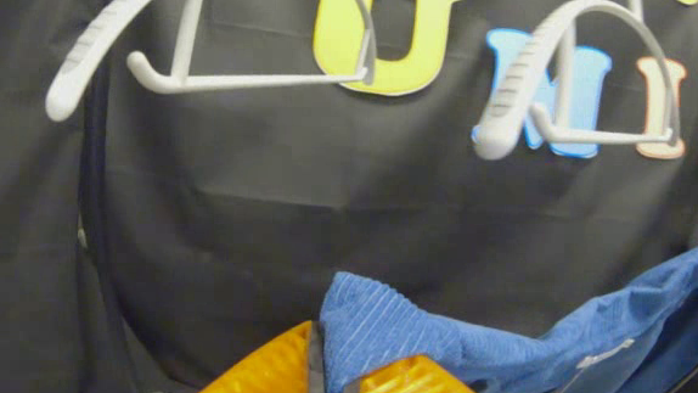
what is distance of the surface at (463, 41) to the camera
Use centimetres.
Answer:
76.6 centimetres
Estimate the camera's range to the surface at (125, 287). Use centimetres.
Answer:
84.8 centimetres
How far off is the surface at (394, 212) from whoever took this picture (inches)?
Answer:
31.8 inches
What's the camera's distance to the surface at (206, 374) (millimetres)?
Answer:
949 millimetres
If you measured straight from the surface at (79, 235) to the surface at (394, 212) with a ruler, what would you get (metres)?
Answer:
0.695 metres
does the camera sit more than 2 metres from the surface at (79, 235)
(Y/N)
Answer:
N
